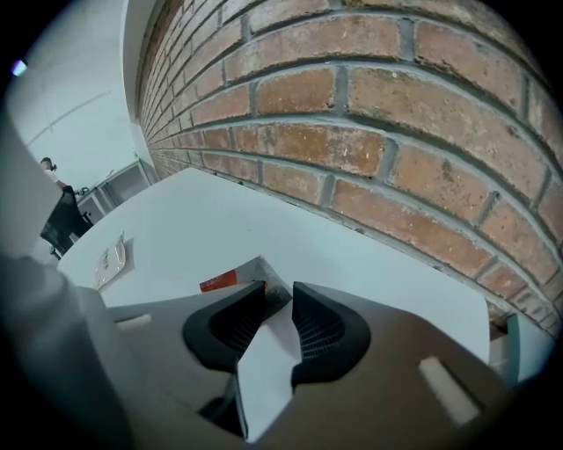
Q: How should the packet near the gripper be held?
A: gently, by its edge
Q: depth from camera for the surface at (372, 259)
Round it. Say it as you would aloud.
A: Thirteen centimetres
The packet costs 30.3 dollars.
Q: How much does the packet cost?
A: The packet costs 30.3 dollars.
Q: Can you tell how far the red packet seen at (220, 281) is from the camera? Round it. Say it as you would aloud.
A: Eleven centimetres
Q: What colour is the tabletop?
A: white
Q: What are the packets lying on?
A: table
